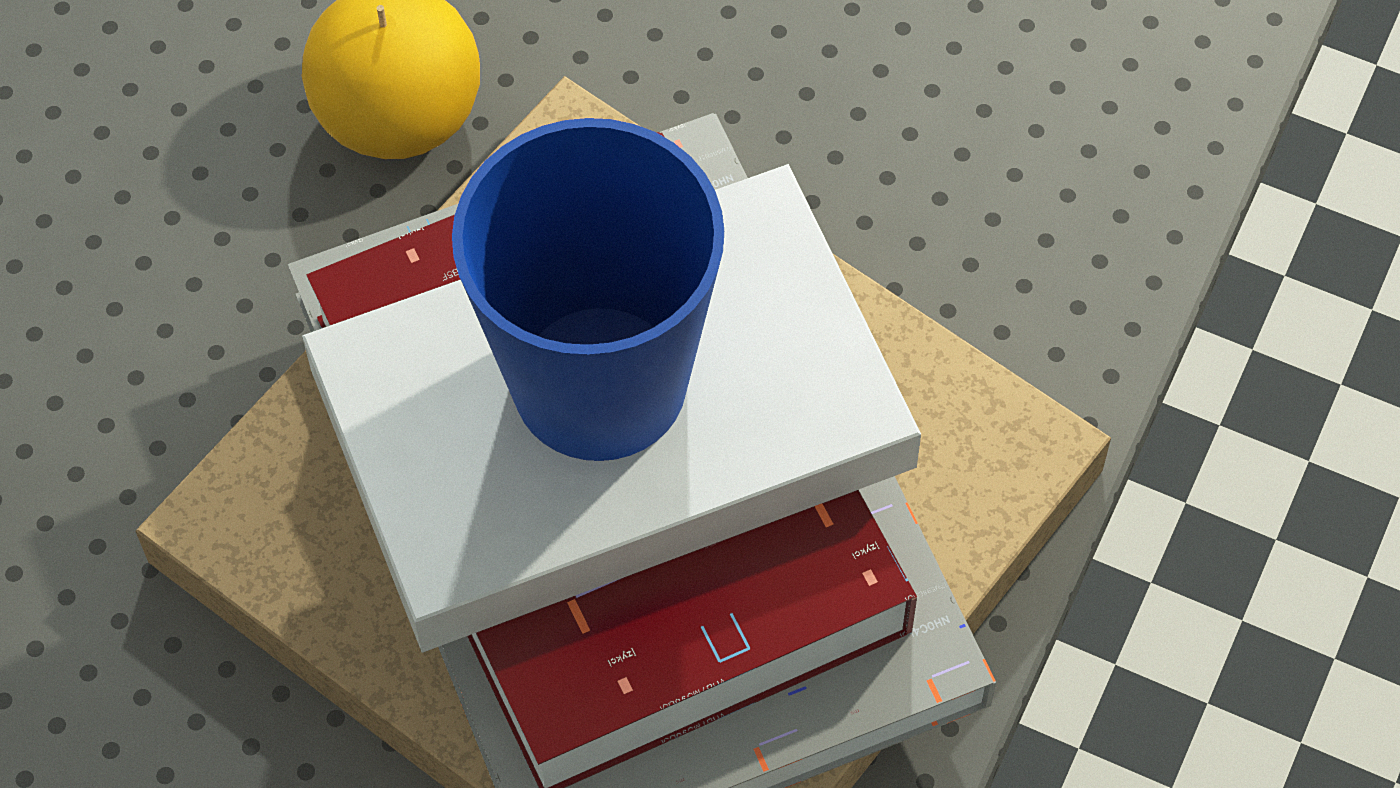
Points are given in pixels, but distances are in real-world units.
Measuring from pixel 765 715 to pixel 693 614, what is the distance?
4.3 centimetres

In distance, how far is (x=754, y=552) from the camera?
93.3cm

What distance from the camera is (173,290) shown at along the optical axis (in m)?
1.07

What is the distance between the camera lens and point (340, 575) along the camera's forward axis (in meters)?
0.99

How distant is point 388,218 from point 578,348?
0.861 feet

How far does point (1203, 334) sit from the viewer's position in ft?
6.09

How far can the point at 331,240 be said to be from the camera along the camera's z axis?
3.529ft

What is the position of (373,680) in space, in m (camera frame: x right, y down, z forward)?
(-0.105, 0.092, 0.970)

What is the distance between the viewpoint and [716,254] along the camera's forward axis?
847mm

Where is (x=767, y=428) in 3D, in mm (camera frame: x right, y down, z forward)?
(21, 11, 925)

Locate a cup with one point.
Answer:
(591, 275)

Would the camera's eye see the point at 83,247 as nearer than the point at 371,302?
No

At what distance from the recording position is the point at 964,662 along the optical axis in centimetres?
94.8

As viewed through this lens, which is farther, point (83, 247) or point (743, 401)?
point (83, 247)

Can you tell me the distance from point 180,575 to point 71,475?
63 millimetres

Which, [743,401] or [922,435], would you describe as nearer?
[743,401]

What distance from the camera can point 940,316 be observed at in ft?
3.48

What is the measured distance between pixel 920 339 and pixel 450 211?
0.17 metres
